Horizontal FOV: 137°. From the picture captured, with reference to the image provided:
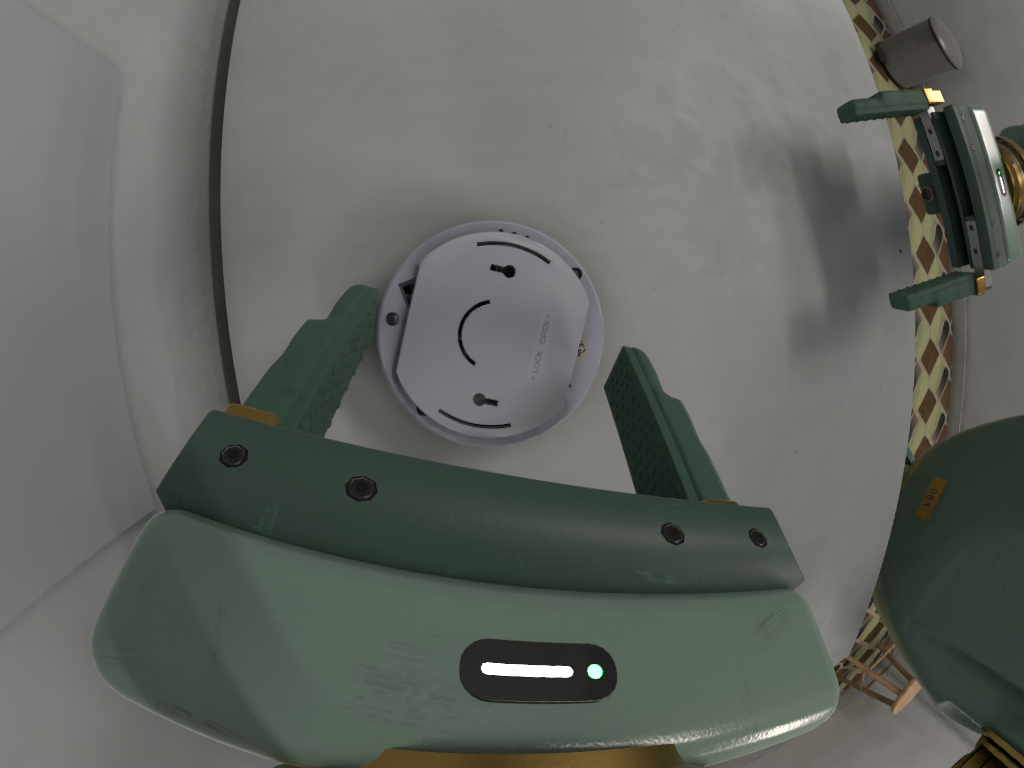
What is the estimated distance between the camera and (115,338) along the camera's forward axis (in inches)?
5.09

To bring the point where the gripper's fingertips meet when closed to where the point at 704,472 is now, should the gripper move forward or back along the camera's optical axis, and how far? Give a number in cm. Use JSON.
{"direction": "back", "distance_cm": 4.9}

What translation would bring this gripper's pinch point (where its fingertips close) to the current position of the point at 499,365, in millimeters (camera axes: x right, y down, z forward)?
(0, 8, 24)

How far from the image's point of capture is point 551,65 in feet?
0.66

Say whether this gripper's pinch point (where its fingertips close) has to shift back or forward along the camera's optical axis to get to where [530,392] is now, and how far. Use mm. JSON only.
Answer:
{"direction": "forward", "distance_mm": 27}

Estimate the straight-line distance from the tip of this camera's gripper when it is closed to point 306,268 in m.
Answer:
0.12

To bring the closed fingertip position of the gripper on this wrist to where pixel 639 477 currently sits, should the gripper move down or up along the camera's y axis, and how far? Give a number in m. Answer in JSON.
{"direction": "down", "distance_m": 0.043}

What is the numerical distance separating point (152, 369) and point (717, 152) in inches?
13.32

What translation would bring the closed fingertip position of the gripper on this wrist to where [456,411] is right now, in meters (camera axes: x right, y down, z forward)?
(-0.018, 0.027, 0.024)

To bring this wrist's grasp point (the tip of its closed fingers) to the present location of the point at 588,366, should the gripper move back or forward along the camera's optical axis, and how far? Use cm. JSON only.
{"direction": "forward", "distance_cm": 3.3}

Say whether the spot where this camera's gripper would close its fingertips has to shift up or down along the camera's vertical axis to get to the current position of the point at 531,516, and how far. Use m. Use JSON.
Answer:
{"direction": "down", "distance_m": 0.036}

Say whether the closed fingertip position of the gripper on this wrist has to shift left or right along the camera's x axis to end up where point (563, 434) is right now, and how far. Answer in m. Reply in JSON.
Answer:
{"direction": "right", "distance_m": 0.033}

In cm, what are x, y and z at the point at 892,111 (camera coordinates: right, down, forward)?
(23.1, -16.6, 14.8)

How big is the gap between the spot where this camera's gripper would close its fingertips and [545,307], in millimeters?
33

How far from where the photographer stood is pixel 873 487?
0.28 metres

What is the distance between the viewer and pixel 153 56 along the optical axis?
4.94 inches

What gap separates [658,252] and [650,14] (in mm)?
174

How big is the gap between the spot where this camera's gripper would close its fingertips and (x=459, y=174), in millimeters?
110

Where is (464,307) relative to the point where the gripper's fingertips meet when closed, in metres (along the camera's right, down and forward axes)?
(-0.014, -0.015, 0.018)

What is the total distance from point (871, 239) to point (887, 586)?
42.9 centimetres
